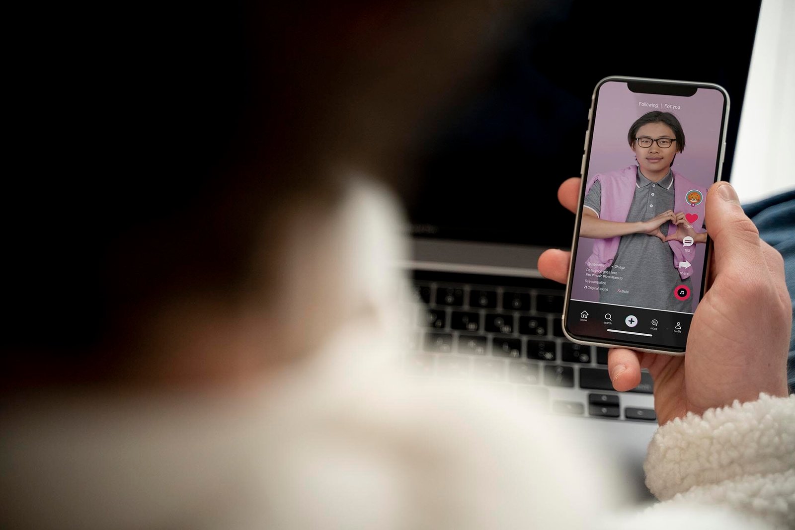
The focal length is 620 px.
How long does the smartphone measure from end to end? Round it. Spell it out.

Six inches

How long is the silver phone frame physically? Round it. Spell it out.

Six inches

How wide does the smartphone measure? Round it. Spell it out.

Three inches

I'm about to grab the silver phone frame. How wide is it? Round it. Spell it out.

Three inches

